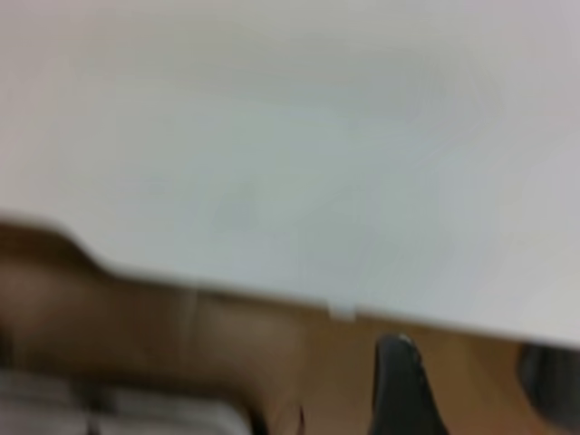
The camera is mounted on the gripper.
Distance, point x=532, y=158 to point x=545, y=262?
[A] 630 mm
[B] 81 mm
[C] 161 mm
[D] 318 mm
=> [B]
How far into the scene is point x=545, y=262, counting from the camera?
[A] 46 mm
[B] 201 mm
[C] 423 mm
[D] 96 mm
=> [C]
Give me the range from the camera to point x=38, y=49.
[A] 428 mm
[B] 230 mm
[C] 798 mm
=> [A]
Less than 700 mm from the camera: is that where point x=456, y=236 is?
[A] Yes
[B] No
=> [A]
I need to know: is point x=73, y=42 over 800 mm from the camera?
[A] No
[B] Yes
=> [A]
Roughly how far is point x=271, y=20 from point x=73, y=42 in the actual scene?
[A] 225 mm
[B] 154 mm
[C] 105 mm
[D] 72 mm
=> [B]
